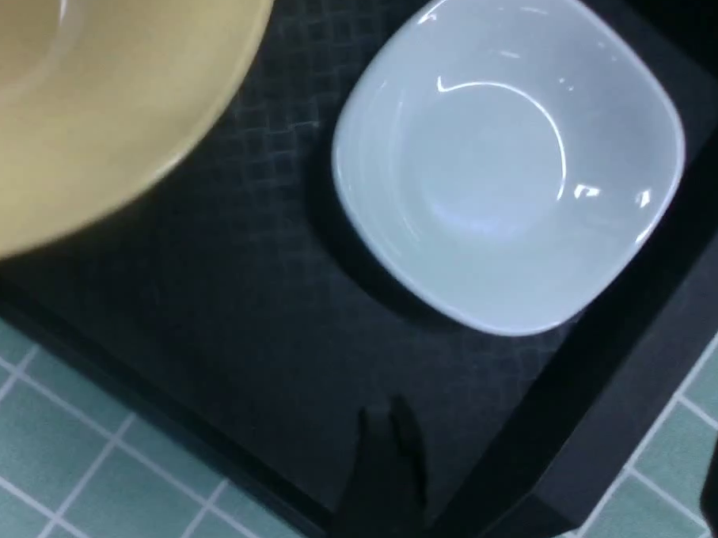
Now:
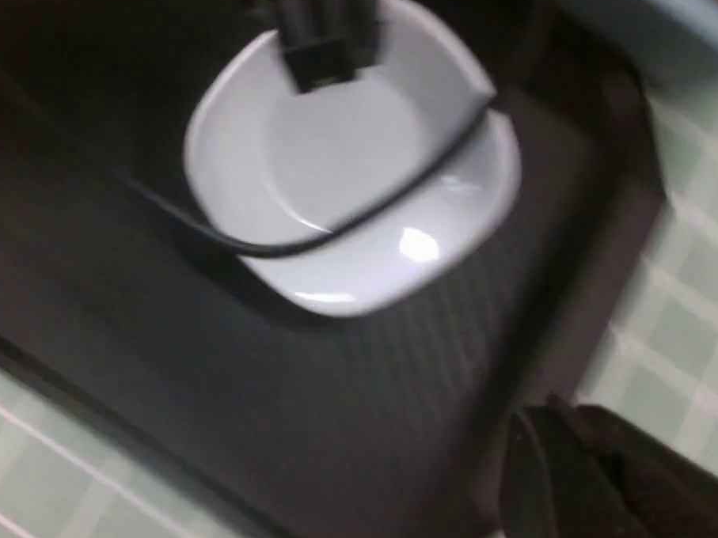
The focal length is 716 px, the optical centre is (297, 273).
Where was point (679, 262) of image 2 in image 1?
out of view
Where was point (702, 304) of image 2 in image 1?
out of view
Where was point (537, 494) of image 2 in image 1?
on the gripper
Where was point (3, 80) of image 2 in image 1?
out of view
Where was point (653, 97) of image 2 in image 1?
out of view
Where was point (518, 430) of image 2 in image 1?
on the gripper
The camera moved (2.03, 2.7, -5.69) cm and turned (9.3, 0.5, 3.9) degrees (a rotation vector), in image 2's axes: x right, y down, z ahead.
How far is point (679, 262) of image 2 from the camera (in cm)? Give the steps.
In image 1: out of view, so can't triangulate
Depth ≈ 39.6 cm
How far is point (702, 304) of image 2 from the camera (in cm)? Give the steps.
In image 1: out of view, so can't triangulate
Depth ≈ 39.4 cm
